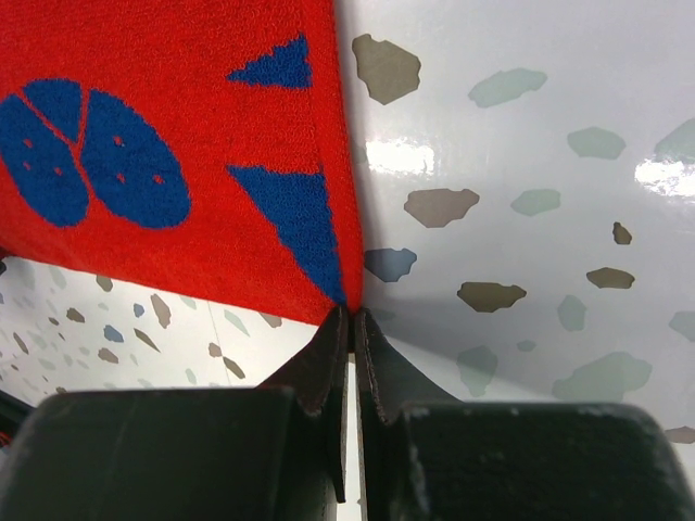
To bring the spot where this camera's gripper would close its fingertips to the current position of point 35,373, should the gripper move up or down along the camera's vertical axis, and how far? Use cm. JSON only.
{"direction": "down", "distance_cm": 6.8}

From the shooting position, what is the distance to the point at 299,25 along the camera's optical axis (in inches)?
4.27

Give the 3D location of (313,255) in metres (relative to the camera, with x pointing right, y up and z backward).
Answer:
(-0.014, 0.004, -0.142)

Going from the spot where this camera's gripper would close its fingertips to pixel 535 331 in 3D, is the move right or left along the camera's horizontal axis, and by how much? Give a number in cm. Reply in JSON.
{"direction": "right", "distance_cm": 5.4}

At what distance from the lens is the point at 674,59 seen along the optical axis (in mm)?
83

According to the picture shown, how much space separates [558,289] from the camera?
116 millimetres

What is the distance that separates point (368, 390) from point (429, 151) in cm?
6.6

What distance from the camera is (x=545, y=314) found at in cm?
12.1

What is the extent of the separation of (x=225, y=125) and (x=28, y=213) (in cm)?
14.2

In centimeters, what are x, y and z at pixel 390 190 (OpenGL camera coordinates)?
(1.0, 2.2, -12.4)

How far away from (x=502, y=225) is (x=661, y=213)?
35 mm

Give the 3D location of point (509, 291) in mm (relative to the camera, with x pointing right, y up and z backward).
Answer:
(44, -7, -122)

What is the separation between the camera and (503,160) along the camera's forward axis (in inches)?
4.18

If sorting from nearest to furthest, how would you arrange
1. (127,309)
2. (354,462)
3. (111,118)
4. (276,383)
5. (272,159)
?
(276,383)
(354,462)
(272,159)
(111,118)
(127,309)

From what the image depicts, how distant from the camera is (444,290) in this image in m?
0.132

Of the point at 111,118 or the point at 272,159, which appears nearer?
the point at 272,159

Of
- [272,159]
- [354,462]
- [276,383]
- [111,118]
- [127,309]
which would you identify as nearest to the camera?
[276,383]

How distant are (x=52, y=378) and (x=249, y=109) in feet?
1.028

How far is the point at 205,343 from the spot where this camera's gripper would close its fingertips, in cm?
9.3

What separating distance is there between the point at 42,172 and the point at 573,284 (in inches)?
8.38

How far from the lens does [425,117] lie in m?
0.110

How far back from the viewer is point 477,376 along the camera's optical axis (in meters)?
0.142

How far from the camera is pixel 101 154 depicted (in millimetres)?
162

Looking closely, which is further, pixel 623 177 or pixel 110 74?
pixel 110 74

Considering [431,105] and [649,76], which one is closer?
[649,76]

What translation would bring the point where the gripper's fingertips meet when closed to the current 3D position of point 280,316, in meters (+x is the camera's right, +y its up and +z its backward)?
(-0.028, -0.001, -0.016)
